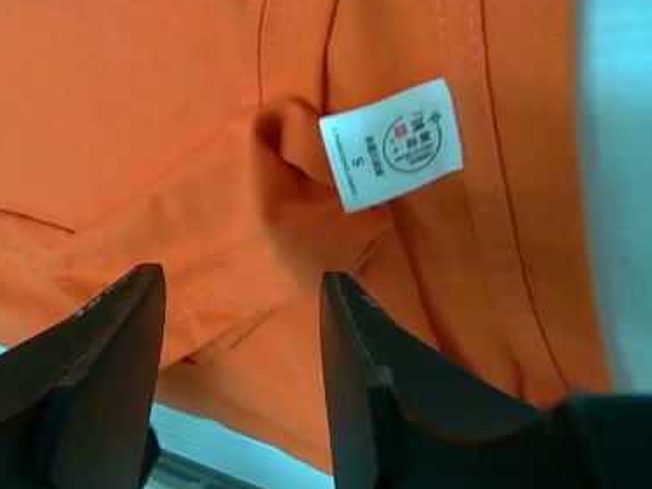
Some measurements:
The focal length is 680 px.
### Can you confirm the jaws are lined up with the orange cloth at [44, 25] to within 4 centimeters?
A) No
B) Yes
A

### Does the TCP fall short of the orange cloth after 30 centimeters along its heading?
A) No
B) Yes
A

